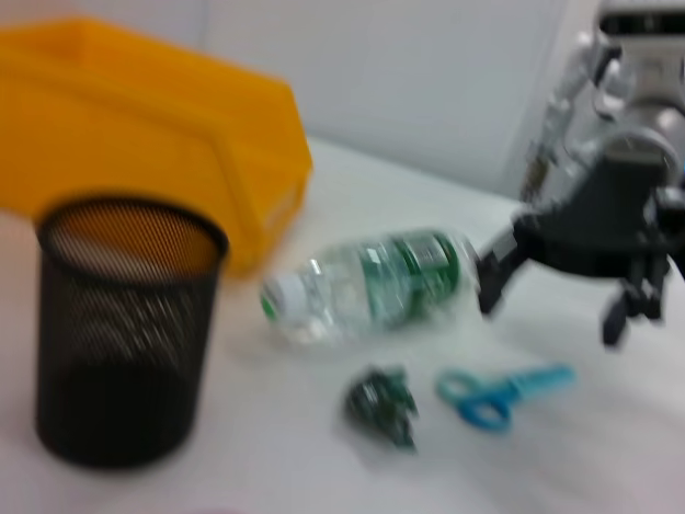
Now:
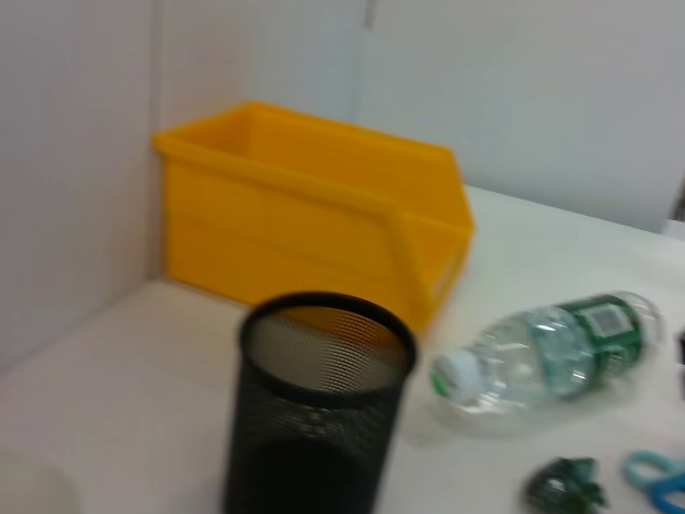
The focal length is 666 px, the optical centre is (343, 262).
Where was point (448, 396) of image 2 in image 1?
[276, 318]
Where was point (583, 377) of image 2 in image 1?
[403, 302]
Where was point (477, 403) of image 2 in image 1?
[305, 327]
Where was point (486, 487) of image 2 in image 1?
[305, 401]
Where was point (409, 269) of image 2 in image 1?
[240, 192]
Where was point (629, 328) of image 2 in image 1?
[449, 259]
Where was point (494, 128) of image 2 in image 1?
[343, 86]
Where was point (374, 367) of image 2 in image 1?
[190, 273]
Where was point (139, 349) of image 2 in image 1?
out of view
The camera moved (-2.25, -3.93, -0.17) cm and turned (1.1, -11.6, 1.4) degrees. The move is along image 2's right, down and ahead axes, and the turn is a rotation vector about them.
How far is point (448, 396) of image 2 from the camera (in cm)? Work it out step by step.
Match in image 1: (276, 318)
Lens distortion: small
Corrected for the turn = (276, 318) rotated by (-1.1, 11.6, -1.4) degrees = (413, 331)
Parallax in y = 331 - 396 = -65 px
Pixels from centre = 331 - 262 = 69 px
Depth = (focal length * move down - pixels from centre * move ahead) / parallax = (666 * (-3.93) - 69 * (-0.17)) / (-65) = (-2617.38 - (-11.73)) / (-65) = -2605.65 / (-65) = 40.1 cm
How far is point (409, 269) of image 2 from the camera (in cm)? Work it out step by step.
Match in image 1: (240, 192)
Lens distortion: small
Corrected for the turn = (240, 192) rotated by (-1.1, 11.6, -1.4) degrees = (374, 206)
Parallax in y = 206 - 269 = -63 px
Pixels from centre = 206 - 262 = -56 px
Depth = (focal length * move down - pixels from centre * move ahead) / parallax = (666 * (-3.93) - (-56) * (-0.17)) / (-63) = (-2617.38 - 9.52) / (-63) = -2626.9 / (-63) = 41.7 cm
